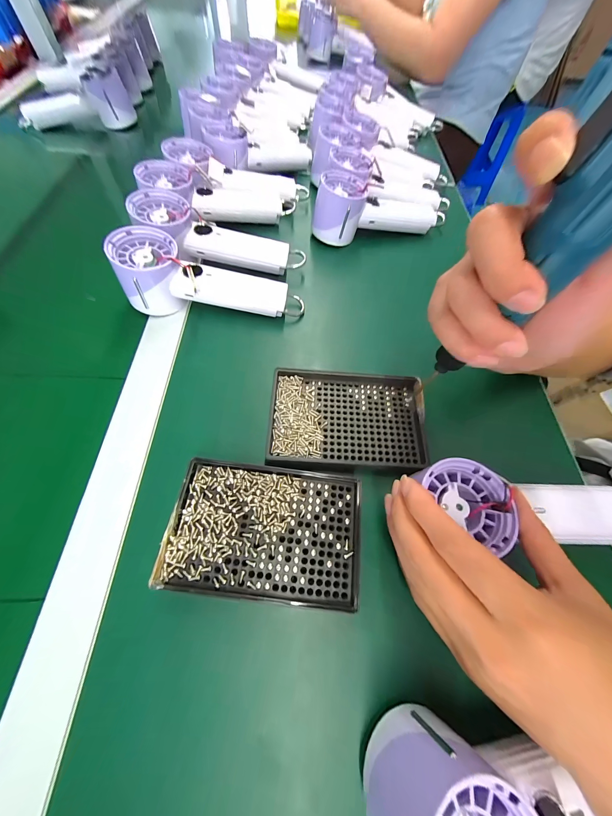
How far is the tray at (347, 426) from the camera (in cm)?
24.3
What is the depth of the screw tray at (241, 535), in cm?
20.0
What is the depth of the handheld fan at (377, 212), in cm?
37.5
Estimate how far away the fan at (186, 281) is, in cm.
29.9
